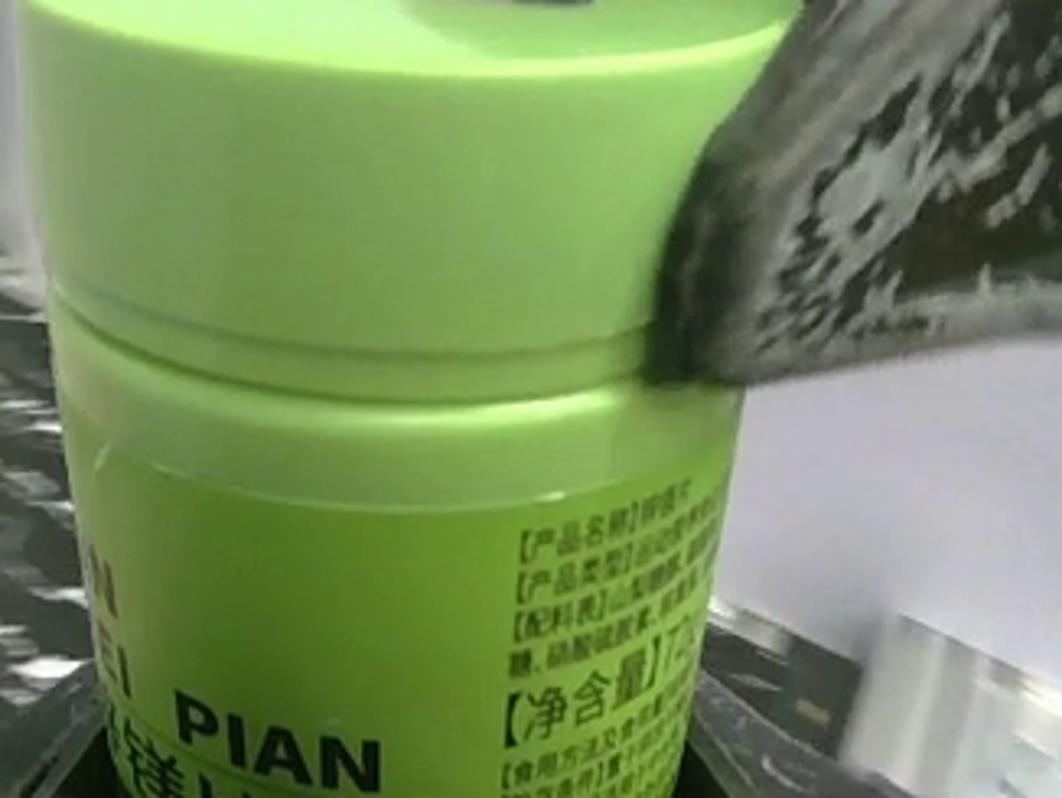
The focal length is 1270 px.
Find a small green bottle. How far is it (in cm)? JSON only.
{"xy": [359, 154], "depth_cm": 6.6}
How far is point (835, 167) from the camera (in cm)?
7.0
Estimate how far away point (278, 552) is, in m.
0.080
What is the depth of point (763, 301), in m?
0.073
